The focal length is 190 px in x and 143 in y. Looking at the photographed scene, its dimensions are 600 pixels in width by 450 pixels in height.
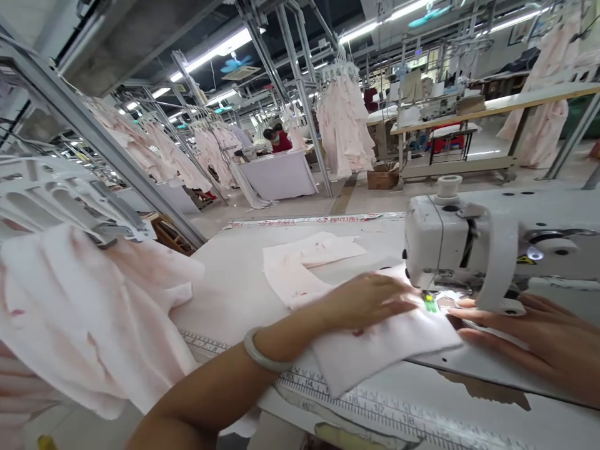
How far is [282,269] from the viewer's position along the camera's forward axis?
40.9cm

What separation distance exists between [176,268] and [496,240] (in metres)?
0.383

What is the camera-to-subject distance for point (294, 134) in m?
2.249

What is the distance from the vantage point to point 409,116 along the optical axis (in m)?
1.715

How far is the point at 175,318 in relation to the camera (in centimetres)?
37.6

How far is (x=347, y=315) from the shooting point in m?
0.264

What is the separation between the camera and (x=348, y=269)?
1.344ft

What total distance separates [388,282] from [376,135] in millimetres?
3474

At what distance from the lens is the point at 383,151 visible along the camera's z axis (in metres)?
3.238

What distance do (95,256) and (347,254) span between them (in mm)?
422

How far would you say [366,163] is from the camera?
230.9 cm

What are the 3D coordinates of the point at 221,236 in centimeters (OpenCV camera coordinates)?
(-28.0, 5.5, 65.3)

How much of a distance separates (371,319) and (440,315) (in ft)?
0.343

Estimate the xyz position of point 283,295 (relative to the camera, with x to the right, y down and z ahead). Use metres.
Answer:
(-0.034, 0.173, 0.362)

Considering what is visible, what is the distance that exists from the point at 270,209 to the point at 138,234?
8.511 feet

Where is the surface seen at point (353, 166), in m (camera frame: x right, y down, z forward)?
(0.595, -0.881, 2.312)

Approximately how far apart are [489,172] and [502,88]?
13.835 ft

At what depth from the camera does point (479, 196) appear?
0.631ft
